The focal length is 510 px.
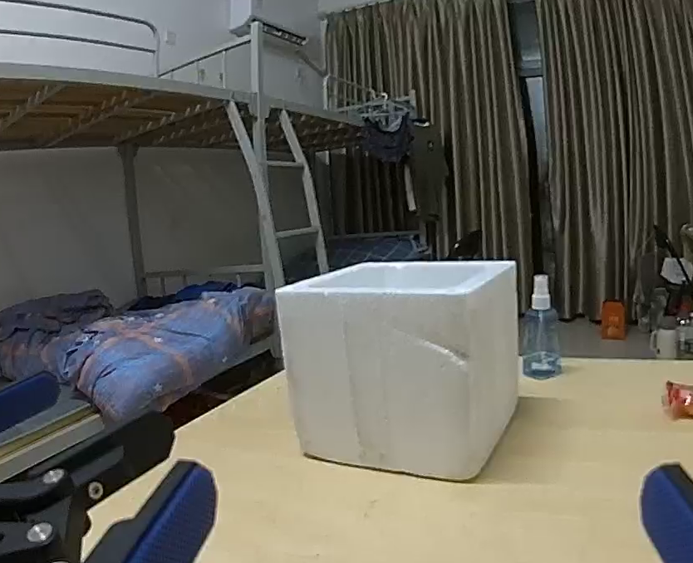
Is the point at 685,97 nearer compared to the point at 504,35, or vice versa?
the point at 685,97

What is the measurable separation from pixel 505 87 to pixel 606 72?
0.77m

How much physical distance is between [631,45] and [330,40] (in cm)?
251.5

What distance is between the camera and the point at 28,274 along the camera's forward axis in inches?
82.21

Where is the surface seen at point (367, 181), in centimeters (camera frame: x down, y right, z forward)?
(-83.2, 16.4, 419.8)

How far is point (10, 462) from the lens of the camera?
1105mm

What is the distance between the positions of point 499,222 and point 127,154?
2624 mm

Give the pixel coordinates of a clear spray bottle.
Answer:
[542,335]

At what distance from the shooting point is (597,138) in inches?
125.48

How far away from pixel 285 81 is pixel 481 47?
1543 millimetres

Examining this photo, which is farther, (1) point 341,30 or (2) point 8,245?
(1) point 341,30

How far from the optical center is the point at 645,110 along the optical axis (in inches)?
118.78

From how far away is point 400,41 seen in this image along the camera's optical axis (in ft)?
12.66

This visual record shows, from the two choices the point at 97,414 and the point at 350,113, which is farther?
the point at 350,113

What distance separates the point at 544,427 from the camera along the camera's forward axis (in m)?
0.46

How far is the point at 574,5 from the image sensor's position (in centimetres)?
313.3

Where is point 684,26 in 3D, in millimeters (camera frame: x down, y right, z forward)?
(-1944, 2339, 2764)

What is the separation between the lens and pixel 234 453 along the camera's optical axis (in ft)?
1.60
